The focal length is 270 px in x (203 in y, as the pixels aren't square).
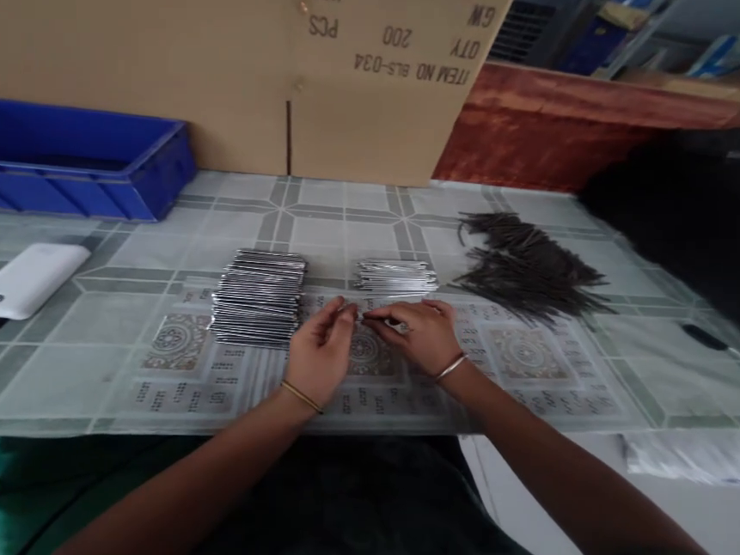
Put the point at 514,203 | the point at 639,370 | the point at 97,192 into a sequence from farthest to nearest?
the point at 514,203, the point at 639,370, the point at 97,192

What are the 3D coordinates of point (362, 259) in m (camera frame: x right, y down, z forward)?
(-0.015, -0.044, 0.493)

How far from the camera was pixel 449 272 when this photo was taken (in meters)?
0.519

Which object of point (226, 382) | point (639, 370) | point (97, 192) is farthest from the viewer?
point (639, 370)

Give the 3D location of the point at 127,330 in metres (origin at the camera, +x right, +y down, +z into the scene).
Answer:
(-0.314, 0.091, 0.317)

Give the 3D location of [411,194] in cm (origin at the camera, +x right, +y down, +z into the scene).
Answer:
(10.0, -27.5, 69.1)

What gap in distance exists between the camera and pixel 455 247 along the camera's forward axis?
58.0 cm

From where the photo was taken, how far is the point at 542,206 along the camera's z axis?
2.544 ft

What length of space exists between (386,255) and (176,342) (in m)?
0.375

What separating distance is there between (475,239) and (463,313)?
249mm

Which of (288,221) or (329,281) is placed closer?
(329,281)

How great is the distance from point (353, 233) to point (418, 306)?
277 mm

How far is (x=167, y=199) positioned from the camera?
466 millimetres

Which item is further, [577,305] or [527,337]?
[577,305]

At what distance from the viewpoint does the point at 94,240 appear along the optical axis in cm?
39.5

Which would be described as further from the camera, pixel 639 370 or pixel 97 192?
pixel 639 370

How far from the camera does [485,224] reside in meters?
0.608

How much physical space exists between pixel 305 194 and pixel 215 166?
22.7 cm

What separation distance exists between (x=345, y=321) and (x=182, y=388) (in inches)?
8.35

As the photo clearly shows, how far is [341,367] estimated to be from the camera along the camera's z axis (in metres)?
0.255

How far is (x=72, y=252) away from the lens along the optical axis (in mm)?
342

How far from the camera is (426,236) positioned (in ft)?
1.934

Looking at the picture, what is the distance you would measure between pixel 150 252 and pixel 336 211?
1.182 ft
